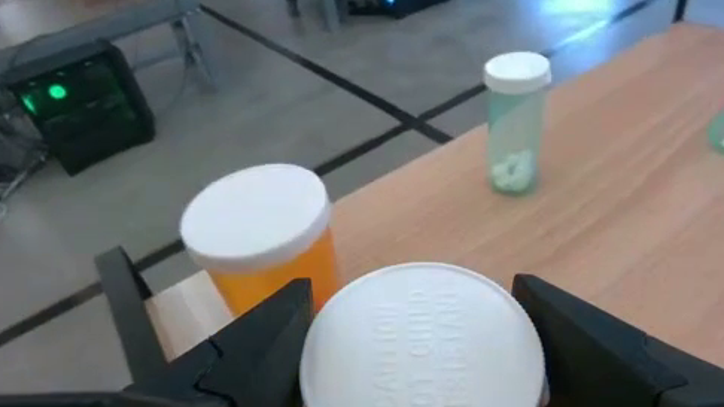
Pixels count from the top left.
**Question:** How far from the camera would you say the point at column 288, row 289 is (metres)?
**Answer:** Approximately 0.10 m.

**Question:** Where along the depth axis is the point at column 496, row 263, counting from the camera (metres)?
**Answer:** That's 0.20 m.

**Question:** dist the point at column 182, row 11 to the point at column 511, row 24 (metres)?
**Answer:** Roughly 1.85 m.

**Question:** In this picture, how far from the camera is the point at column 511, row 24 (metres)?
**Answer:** It's about 2.82 m away.

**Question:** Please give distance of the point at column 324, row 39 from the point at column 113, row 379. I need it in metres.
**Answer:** About 2.38 m.

